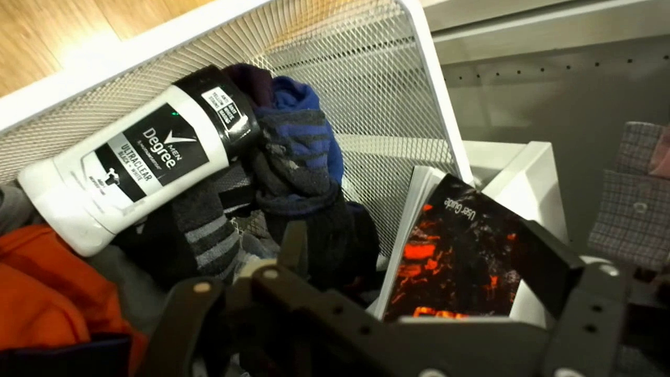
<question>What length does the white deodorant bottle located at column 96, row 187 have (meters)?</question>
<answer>0.146m</answer>
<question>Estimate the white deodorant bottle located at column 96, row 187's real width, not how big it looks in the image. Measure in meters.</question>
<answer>0.063m</answer>
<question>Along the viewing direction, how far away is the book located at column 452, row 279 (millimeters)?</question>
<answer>252mm</answer>
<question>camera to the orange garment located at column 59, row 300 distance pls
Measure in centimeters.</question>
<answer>22.8cm</answer>
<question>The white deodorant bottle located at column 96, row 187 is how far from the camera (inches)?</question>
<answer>9.7in</answer>
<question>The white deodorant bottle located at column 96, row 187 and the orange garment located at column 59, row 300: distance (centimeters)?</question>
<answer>7.0cm</answer>
